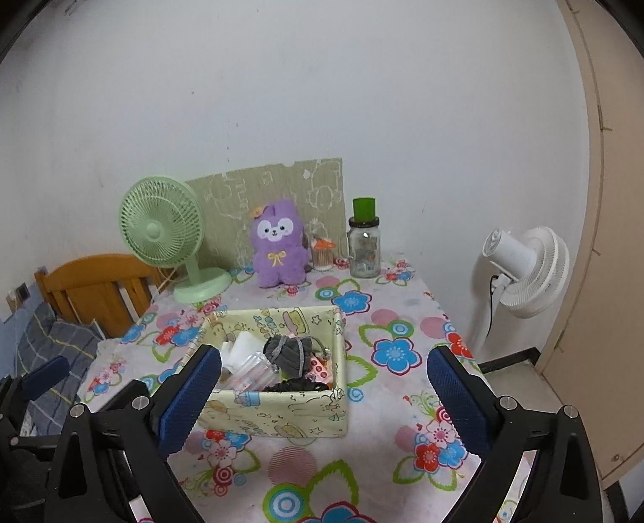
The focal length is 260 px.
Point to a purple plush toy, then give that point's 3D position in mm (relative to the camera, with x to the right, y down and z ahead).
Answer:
(278, 244), at (-104, -41, 605)

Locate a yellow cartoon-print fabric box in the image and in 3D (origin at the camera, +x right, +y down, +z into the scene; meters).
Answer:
(284, 411), at (-0.039, 0.152, 0.229)

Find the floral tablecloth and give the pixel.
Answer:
[389, 407]

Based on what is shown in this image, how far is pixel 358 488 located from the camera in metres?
0.19

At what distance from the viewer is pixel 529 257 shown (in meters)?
0.56

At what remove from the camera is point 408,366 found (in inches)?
13.83

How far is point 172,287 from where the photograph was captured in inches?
26.24

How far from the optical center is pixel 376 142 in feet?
2.04

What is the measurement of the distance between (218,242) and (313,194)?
1.017 ft

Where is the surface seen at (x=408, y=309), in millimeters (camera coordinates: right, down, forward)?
(172, 94, 485)

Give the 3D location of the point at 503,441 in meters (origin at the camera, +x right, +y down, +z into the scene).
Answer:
(0.051, 0.050, 0.045)

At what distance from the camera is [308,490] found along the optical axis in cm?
19.5

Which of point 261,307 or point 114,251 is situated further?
point 114,251

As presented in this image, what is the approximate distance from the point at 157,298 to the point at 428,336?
0.68 m

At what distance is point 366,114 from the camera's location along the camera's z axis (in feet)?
1.94

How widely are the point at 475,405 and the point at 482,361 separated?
1.27 meters

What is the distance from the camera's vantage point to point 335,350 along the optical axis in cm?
27.5

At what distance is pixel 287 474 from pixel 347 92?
77.0 cm

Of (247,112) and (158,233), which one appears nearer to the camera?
(158,233)

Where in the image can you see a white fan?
(523, 273)

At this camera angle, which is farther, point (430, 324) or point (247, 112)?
point (247, 112)
